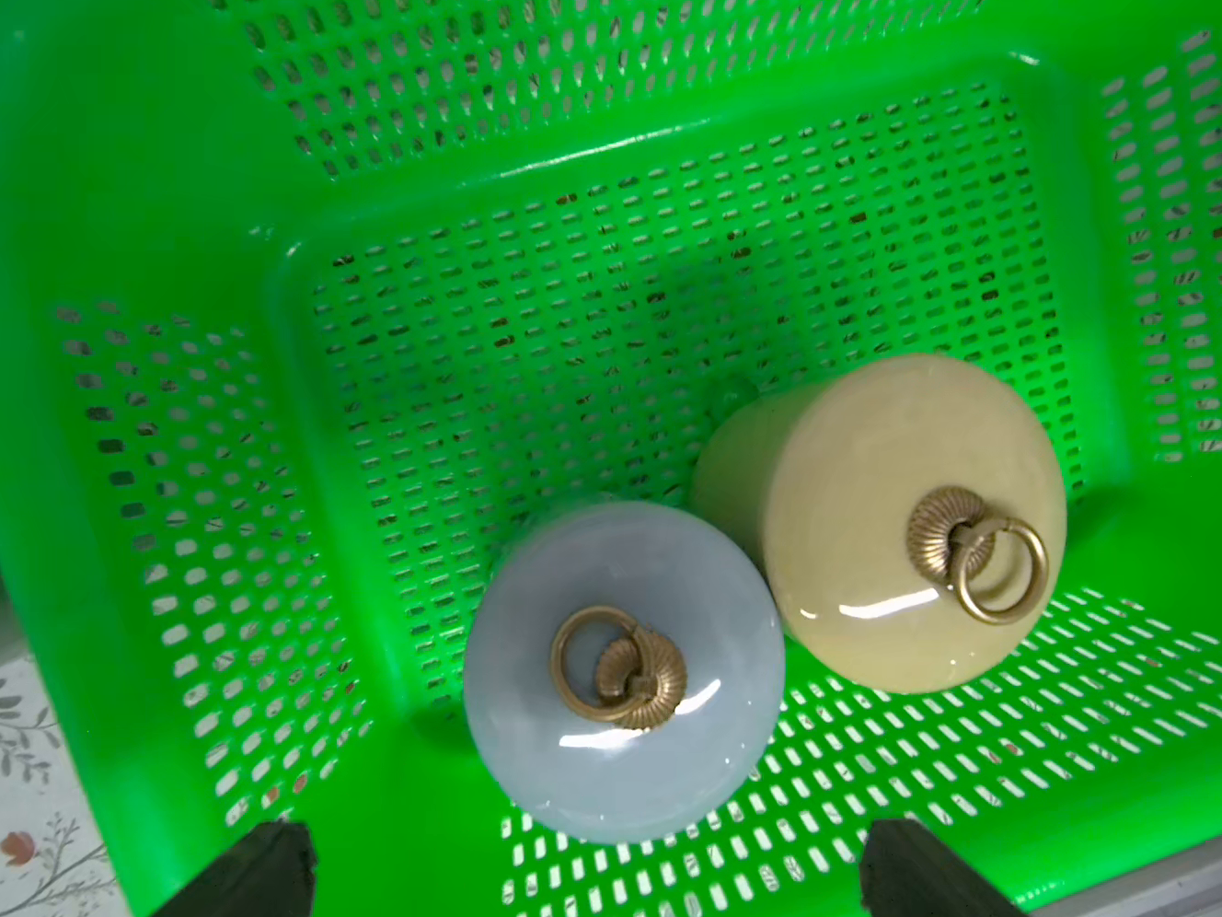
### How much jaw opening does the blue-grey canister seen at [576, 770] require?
7.4 cm.

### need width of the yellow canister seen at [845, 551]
8.0 cm.

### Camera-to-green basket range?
15.8 cm.

